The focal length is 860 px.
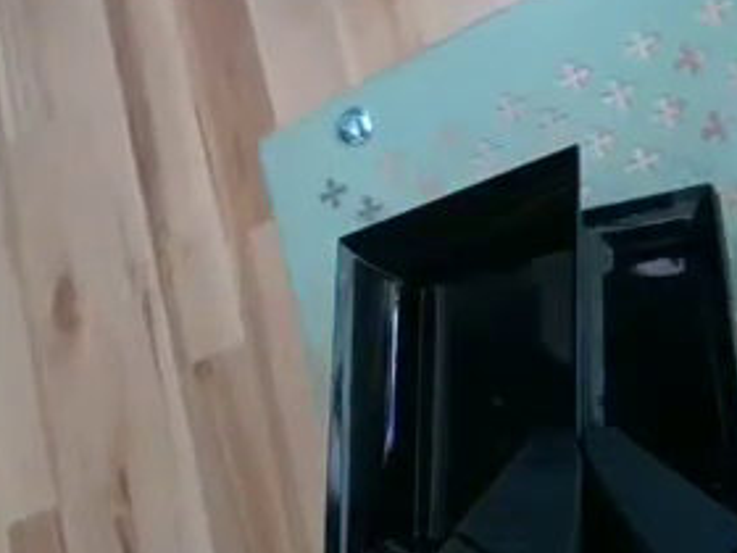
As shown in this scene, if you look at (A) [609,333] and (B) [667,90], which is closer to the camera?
(A) [609,333]

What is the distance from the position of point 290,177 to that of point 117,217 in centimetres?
27.5

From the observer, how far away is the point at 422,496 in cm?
15.0

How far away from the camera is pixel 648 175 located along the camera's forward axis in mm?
171

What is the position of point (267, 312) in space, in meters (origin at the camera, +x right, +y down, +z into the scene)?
(-0.045, 0.017, 0.413)

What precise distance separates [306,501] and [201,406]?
0.07 m

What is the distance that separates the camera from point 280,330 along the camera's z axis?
0.41m

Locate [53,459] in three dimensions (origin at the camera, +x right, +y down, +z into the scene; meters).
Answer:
(-0.161, 0.096, 0.472)

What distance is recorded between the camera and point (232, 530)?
0.41 m

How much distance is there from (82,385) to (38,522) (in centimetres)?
7.6

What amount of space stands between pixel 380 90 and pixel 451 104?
0.80 inches

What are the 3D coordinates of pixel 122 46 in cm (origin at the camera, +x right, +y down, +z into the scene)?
(-12.8, -12.3, 48.9)

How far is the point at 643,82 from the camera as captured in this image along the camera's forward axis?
17.5 centimetres

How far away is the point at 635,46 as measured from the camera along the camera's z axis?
17.7 centimetres

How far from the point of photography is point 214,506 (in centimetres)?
41.3

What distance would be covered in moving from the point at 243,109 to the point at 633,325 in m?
0.32

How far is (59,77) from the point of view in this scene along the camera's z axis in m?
0.51

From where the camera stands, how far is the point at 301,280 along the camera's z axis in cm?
21.4

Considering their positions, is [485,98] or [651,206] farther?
[485,98]

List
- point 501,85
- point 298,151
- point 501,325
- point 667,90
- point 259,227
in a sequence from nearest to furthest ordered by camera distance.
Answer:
point 501,325 < point 667,90 < point 501,85 < point 298,151 < point 259,227

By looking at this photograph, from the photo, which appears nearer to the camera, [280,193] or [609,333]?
[609,333]

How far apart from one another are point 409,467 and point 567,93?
88 mm

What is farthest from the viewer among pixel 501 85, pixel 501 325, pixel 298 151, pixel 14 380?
pixel 14 380
